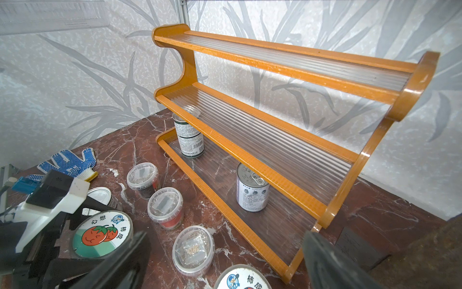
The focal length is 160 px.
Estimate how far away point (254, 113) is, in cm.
38.3
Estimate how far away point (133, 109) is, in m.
0.722
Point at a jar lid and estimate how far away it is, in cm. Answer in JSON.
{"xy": [143, 173], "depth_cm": 39.9}
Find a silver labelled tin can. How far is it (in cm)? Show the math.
Location: (252, 194)
Edge pixels: (237, 187), (269, 188)
Apparent span = sqrt((269 - 237)^2 + (188 - 187)^2) = 32 px
Real span ≈ 6.6 cm
Distance = focal length * real span / apparent span = 160 * 6.6 / 32 = 33.0 cm
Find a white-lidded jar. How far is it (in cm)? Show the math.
Location: (193, 250)
Edge pixels: (173, 247), (213, 254)
Apparent span = sqrt((213 - 173)^2 + (254 - 247)^2) = 41 px
Real span ≈ 7.0 cm
Distance = focal length * real span / apparent span = 160 * 7.0 / 41 = 27.3 cm
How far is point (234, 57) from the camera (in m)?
0.247
